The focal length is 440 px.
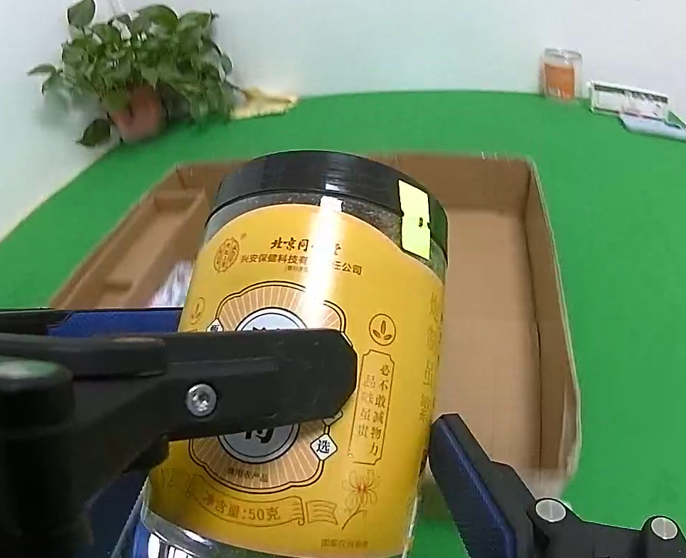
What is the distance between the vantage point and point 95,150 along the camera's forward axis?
0.93 meters

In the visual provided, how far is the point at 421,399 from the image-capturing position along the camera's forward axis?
0.11 metres

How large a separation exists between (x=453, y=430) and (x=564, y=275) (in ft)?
1.11

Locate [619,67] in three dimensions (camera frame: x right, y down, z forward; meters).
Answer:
(0.560, -0.417, 0.666)

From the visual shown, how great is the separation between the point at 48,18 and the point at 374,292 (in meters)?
1.08

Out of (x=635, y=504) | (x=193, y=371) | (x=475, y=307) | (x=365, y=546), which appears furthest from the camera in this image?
(x=475, y=307)

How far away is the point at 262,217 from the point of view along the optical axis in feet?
0.36

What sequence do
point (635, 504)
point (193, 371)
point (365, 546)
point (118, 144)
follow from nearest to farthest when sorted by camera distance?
point (193, 371)
point (365, 546)
point (635, 504)
point (118, 144)

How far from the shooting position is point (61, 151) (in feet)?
2.74

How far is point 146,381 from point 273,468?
42 mm

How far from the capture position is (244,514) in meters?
0.09

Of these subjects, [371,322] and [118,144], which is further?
[118,144]

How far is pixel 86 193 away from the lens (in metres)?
0.77

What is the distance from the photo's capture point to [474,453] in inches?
3.69

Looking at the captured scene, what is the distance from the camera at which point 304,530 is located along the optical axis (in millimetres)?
86

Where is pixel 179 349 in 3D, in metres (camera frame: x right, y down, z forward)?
(-0.027, 0.012, 0.068)

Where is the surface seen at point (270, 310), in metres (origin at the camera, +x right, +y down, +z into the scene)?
(-0.017, 0.007, 0.102)

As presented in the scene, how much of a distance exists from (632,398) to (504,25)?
0.73 meters

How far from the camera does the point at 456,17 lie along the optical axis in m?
0.73

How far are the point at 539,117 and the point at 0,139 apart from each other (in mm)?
1064

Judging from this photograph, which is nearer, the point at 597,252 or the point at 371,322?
the point at 371,322

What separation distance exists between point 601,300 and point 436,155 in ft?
0.68

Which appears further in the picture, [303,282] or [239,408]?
[303,282]
